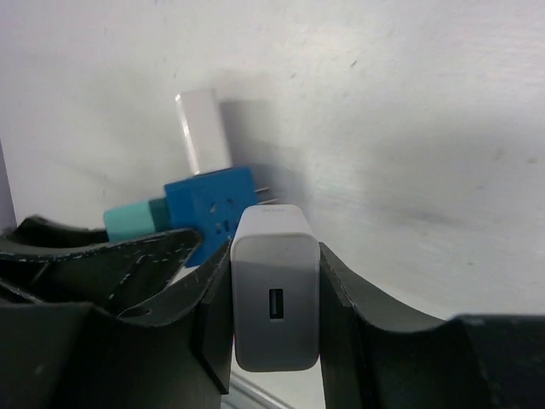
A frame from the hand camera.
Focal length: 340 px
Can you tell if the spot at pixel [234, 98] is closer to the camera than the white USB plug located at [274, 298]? no
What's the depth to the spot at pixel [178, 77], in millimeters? It's roughly 287 mm from the lens.
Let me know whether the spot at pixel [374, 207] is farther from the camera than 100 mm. yes
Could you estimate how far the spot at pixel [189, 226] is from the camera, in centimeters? About 21.7 cm from the camera.
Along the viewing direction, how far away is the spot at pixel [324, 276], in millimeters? It's 105 mm away.
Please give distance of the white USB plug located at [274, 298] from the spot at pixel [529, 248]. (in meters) Estimated: 0.160 m.
